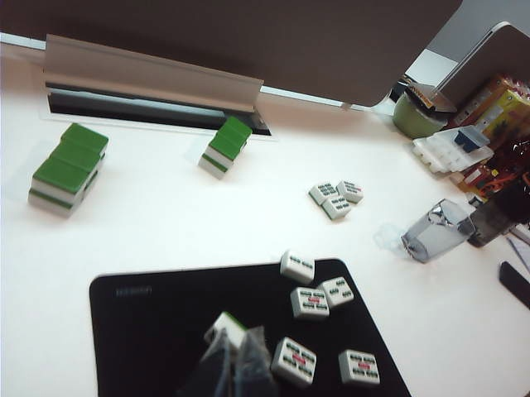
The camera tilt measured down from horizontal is 39 degrees.
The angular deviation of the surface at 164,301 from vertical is 89 degrees.
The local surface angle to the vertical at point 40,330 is 90 degrees.
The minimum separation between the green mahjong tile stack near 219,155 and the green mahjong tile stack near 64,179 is 142 mm.
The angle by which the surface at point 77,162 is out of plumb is 89 degrees.
